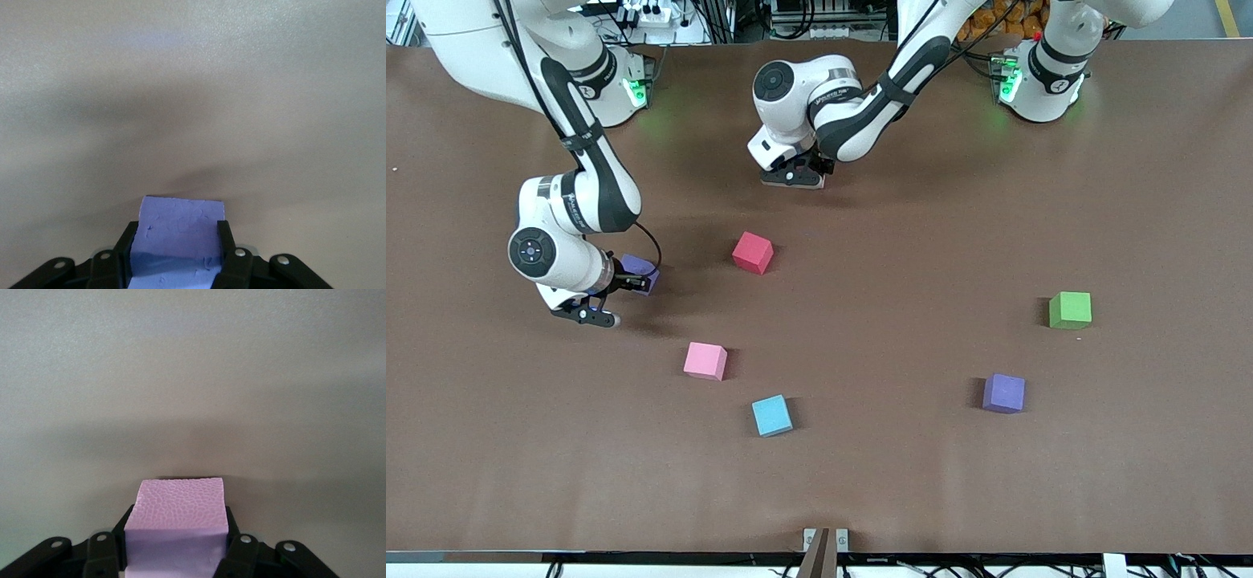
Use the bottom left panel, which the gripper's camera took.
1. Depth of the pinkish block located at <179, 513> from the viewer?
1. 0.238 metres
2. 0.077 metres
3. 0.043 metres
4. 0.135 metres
4
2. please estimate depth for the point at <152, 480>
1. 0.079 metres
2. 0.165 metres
2
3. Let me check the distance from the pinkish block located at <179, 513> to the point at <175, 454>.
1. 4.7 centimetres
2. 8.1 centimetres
1
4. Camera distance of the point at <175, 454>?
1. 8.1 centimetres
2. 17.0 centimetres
2
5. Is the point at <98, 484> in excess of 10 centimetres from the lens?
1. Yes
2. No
1
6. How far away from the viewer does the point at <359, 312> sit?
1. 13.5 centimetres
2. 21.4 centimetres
1
